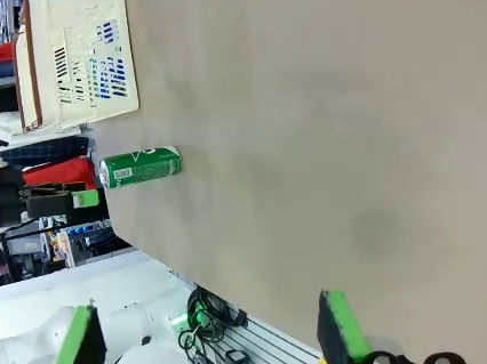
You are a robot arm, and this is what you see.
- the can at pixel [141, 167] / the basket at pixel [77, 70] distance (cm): 25.4
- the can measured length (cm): 13.7
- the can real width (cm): 5.2
